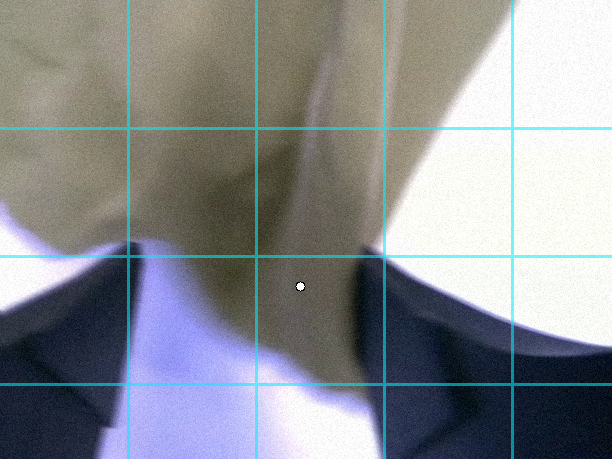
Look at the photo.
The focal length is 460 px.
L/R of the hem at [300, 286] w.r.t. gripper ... right
